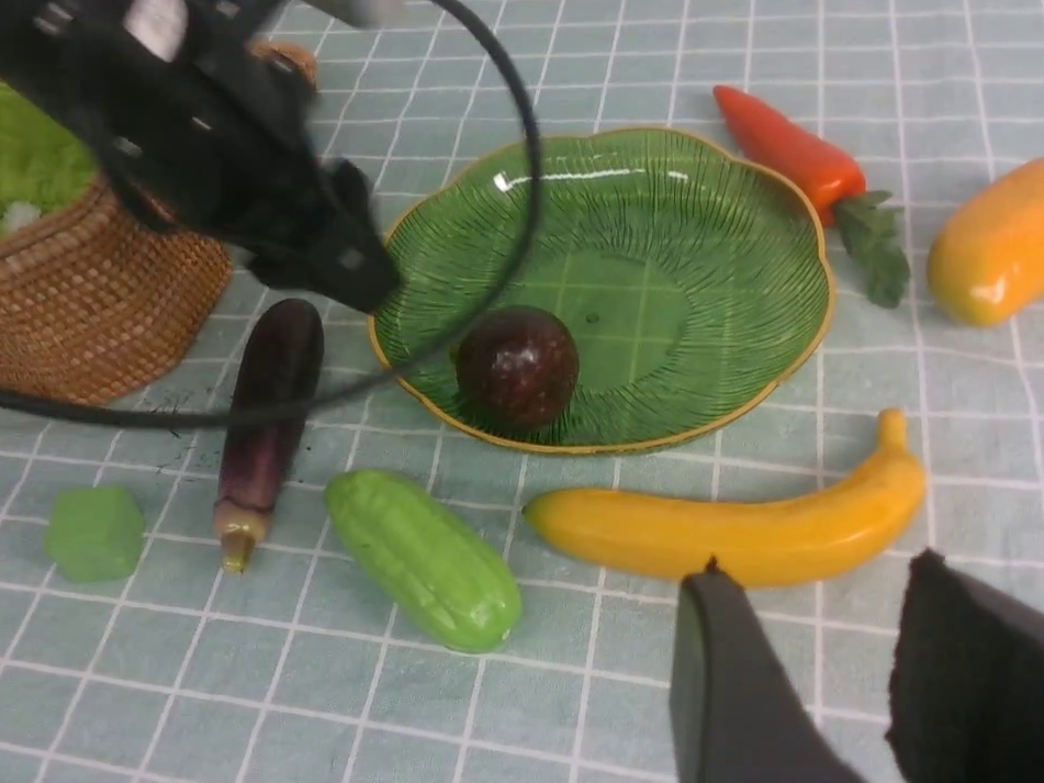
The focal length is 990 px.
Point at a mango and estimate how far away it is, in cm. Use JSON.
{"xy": [1021, 243], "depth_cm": 49.7}
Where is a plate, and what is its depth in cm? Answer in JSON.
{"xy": [680, 273], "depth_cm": 58.7}
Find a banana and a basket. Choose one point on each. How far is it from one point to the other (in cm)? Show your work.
Banana: at (787, 543), depth: about 43.2 cm
Basket: at (55, 306), depth: about 52.4 cm
Offset in the image plane: about 36.8 cm
Depth offset = 52.4 - 43.2 = 9.2 cm
Straight-line distance = sqrt(offset in the image plane^2 + depth offset^2) = sqrt(36.8^2 + 9.2^2) = 37.9 cm
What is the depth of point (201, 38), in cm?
33.4
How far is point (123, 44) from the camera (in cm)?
30.8
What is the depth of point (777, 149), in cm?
60.2
